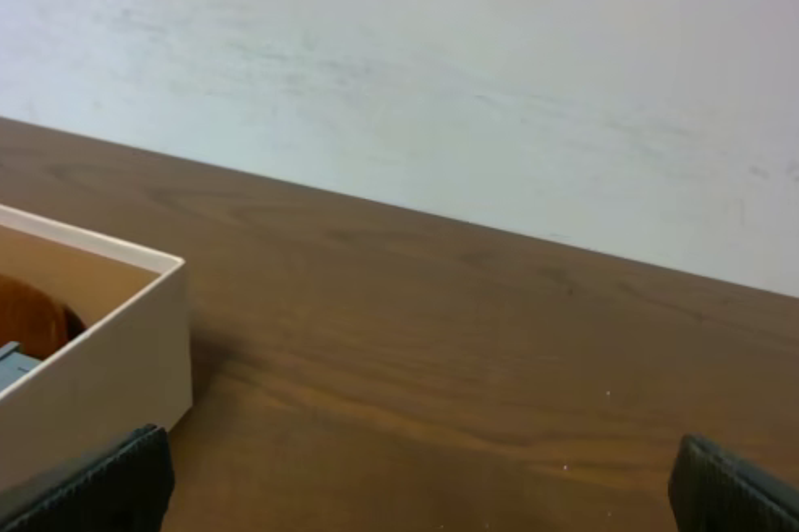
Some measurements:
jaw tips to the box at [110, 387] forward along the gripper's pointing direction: 11.6 centimeters
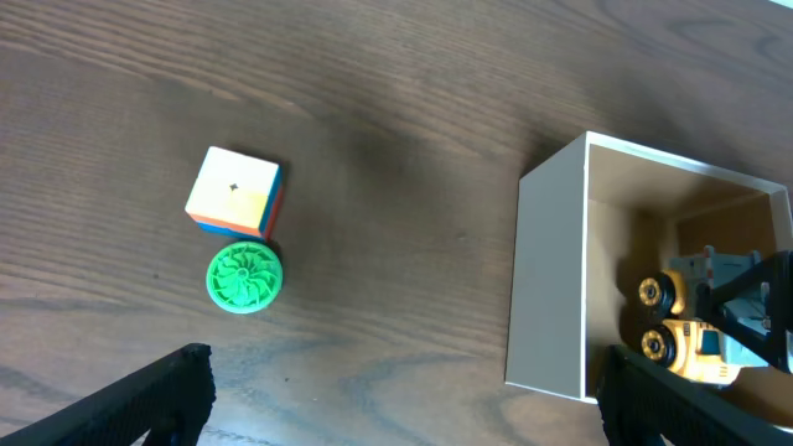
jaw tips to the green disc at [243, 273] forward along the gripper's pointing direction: 17.0 centimeters
